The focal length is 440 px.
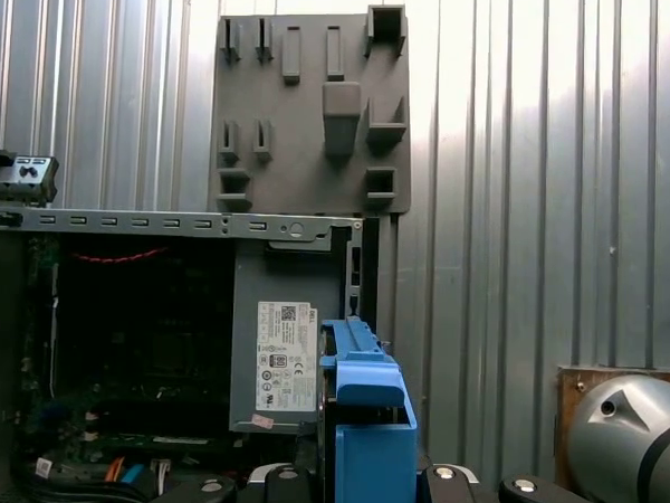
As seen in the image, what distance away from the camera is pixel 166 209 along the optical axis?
479 mm

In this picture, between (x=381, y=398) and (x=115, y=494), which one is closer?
(x=381, y=398)

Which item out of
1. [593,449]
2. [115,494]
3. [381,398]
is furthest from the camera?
[593,449]

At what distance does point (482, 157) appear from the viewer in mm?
482

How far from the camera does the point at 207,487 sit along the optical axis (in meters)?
0.10

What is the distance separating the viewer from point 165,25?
1.605ft

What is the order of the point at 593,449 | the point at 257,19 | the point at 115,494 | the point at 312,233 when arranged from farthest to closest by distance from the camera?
the point at 257,19 > the point at 593,449 > the point at 115,494 > the point at 312,233

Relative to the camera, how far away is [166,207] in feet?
1.57

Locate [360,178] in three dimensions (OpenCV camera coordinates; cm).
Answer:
(2.7, -7.8, 47.3)

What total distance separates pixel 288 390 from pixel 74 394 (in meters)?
0.28

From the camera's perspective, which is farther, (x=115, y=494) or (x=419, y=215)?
(x=419, y=215)

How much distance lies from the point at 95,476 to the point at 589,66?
0.66 m

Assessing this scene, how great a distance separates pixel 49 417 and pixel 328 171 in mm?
387

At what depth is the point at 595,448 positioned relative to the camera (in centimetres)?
42.1

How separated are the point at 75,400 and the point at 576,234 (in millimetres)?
560

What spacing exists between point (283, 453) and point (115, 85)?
43.6cm

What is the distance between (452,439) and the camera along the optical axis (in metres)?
0.47

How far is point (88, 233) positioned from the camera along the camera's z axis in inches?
11.97

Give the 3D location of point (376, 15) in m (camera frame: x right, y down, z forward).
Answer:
(0.042, -0.239, 0.446)

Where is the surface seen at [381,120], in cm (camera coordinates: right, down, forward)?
(5.0, -14.1, 47.4)

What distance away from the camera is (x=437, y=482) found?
10.2 centimetres

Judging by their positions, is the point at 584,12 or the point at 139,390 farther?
the point at 584,12

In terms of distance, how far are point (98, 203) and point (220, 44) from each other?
8.53 inches
